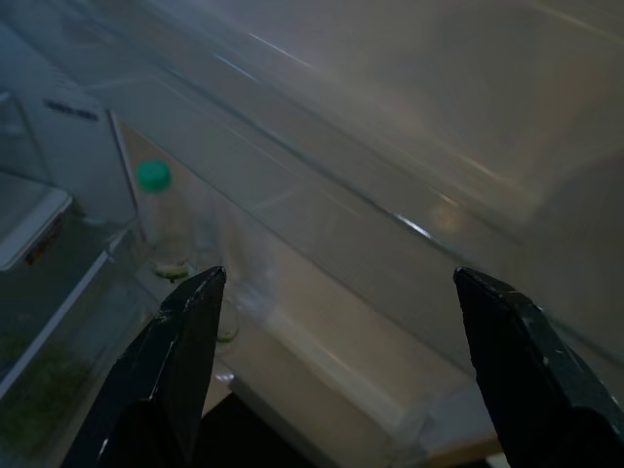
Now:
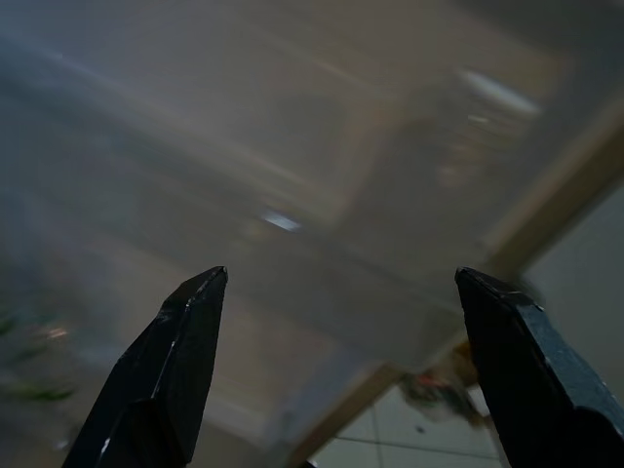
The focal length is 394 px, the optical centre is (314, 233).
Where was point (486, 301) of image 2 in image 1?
on the gripper
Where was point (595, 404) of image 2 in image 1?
on the gripper
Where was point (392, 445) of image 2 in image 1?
hidden
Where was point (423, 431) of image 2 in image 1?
hidden
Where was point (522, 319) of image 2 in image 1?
on the gripper
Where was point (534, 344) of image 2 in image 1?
on the gripper
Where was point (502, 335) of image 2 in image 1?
on the gripper
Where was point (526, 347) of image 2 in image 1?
on the gripper
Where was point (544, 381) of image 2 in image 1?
on the gripper
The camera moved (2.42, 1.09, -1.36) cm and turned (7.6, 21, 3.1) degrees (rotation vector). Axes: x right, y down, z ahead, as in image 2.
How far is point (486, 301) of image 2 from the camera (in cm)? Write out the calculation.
In image 1: it moves with the camera, so can't triangulate
Depth ≈ 9.4 cm
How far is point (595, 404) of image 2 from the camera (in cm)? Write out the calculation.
In image 1: it moves with the camera, so can't triangulate
Depth ≈ 6.3 cm
